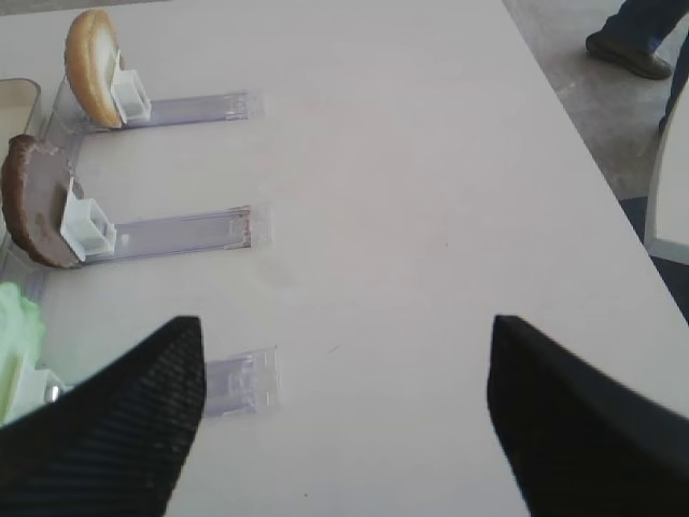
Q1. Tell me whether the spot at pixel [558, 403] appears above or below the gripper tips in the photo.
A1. below

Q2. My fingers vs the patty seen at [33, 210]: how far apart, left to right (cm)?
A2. left 19.2

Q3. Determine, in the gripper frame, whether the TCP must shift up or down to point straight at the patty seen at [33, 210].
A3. down

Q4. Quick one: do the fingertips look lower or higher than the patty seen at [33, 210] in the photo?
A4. lower

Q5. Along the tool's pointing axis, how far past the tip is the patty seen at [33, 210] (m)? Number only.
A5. 0.208

